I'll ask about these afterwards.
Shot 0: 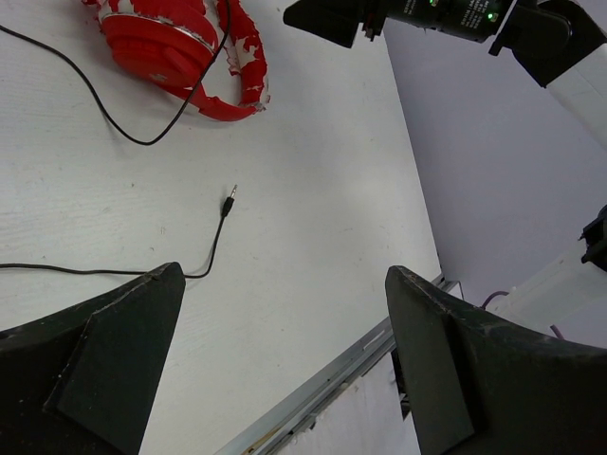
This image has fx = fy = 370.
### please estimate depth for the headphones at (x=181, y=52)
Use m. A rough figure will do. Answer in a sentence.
From the viewpoint of this photo, the headphones at (x=181, y=52) are 0.29 m away.

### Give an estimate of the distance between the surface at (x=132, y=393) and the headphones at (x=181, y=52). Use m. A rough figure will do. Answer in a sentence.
The actual distance between the surface at (x=132, y=393) and the headphones at (x=181, y=52) is close to 0.26 m.

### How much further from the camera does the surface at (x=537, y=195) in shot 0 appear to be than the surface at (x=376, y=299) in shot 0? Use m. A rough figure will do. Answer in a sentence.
The front-to-back separation from the surface at (x=376, y=299) in shot 0 back to the surface at (x=537, y=195) in shot 0 is 0.17 m.

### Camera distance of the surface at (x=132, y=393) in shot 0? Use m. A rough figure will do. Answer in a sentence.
Relative to the camera, the surface at (x=132, y=393) in shot 0 sits at a depth of 0.11 m.

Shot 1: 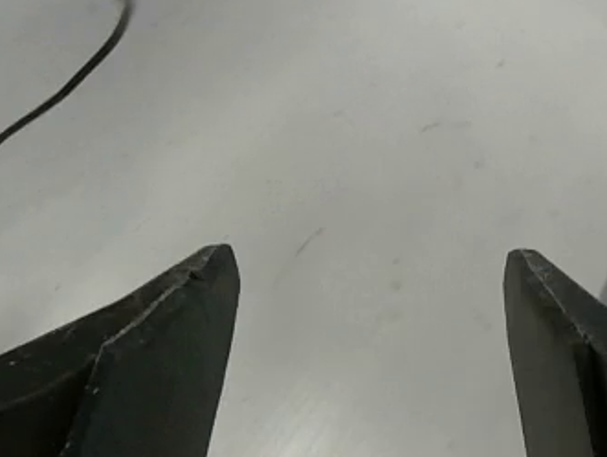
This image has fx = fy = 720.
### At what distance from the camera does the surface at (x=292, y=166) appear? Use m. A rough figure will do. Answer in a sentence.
The image puts the surface at (x=292, y=166) at a depth of 0.38 m.

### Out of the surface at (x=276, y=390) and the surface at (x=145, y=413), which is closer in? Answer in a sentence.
Between the surface at (x=276, y=390) and the surface at (x=145, y=413), the one that comes first in depth is the surface at (x=145, y=413).

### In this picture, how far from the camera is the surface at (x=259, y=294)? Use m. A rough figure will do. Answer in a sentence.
In this image, the depth of the surface at (x=259, y=294) is roughly 0.35 m.

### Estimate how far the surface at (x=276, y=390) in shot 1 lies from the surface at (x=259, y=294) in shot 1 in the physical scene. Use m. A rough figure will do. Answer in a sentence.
The 3D distance between the surface at (x=259, y=294) in shot 1 and the surface at (x=276, y=390) in shot 1 comes to 0.04 m.

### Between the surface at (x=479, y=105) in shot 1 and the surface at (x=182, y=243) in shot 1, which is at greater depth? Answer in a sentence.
Depth comparison of the surface at (x=479, y=105) in shot 1 and the surface at (x=182, y=243) in shot 1: the farther is the surface at (x=479, y=105) in shot 1.

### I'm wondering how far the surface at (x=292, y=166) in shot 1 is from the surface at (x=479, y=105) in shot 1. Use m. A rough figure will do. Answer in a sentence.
The 3D distance between the surface at (x=479, y=105) in shot 1 and the surface at (x=292, y=166) in shot 1 comes to 0.14 m.

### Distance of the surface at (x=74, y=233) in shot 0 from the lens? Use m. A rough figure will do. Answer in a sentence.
The image puts the surface at (x=74, y=233) in shot 0 at a depth of 0.27 m.

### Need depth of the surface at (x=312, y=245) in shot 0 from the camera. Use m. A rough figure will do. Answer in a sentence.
The camera's distance to the surface at (x=312, y=245) in shot 0 comes out to 0.49 m.

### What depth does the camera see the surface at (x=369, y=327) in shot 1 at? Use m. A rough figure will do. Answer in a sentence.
The depth at the surface at (x=369, y=327) in shot 1 is 0.36 m.

